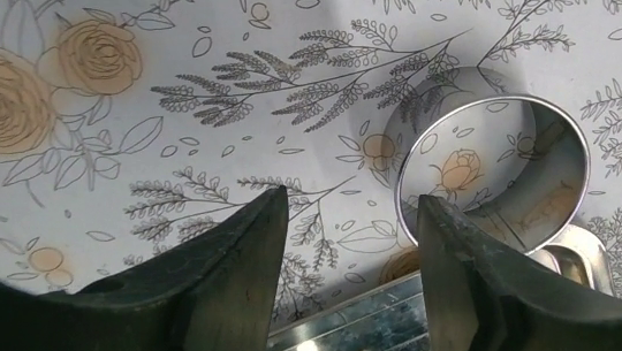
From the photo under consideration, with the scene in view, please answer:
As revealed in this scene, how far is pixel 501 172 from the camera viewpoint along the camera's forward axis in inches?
8.06

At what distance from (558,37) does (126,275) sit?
17.0 centimetres

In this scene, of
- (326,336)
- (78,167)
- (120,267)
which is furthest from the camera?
(326,336)

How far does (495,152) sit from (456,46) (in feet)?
0.16

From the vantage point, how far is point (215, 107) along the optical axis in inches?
7.22

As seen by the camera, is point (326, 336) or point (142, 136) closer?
point (142, 136)

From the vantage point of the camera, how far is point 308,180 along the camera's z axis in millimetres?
200

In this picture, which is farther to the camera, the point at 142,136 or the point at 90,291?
the point at 142,136

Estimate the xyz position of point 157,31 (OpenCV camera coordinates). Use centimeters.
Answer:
(-5.2, -4.9, 17.0)

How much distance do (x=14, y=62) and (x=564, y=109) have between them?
0.20 metres

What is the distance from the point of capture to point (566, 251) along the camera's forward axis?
217 mm

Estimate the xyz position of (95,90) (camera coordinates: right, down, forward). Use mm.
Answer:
(-75, -30, 178)

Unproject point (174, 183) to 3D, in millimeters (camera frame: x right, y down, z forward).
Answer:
(-52, 3, 197)

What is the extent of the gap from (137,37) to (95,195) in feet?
0.21

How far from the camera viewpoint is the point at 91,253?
20.9 centimetres

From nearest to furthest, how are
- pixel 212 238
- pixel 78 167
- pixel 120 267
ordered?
pixel 212 238, pixel 78 167, pixel 120 267

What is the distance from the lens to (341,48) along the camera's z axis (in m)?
0.18

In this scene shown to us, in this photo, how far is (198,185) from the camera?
198 mm

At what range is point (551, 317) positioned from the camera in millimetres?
49

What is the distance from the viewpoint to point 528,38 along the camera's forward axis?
17.8 centimetres

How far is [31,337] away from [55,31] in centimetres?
15.1

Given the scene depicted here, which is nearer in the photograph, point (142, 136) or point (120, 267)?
point (142, 136)

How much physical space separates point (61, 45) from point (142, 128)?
3.8cm
